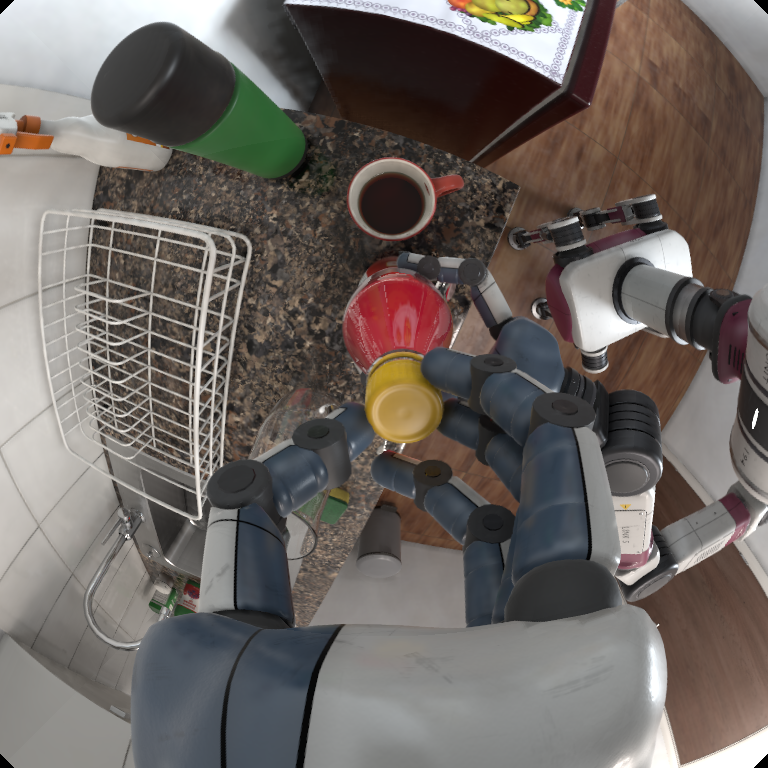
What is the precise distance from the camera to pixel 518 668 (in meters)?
0.022

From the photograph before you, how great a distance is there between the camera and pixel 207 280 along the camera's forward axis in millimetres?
256

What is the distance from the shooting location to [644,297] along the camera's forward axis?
1.903 ft

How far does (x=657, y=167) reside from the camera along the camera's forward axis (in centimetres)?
89.7

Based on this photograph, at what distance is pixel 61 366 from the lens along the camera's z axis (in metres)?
0.357

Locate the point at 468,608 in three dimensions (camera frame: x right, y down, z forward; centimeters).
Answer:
(2.4, 6.5, 7.5)

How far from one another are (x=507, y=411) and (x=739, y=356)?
25.12 inches

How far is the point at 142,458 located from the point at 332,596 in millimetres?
1380

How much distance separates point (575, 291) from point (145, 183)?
3.035ft

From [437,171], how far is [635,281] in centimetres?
64.9

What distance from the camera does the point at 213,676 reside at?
2.2 centimetres

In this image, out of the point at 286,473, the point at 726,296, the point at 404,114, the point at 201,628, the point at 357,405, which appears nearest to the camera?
the point at 201,628

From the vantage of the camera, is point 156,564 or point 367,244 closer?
point 367,244

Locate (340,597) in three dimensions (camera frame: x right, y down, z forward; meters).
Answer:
(-0.236, 1.160, 1.469)

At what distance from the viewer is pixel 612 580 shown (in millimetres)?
32

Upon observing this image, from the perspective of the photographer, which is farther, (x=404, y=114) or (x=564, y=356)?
(x=564, y=356)

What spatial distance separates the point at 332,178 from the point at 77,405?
613 mm

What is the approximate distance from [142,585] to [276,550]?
1.276 m

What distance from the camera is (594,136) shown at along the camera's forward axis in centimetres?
89.3

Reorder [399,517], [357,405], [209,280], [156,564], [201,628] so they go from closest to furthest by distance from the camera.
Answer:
[201,628]
[357,405]
[209,280]
[156,564]
[399,517]

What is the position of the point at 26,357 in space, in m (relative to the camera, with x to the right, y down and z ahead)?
(-0.546, -0.041, 0.268)

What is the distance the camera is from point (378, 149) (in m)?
0.304

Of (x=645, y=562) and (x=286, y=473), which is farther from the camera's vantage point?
(x=645, y=562)
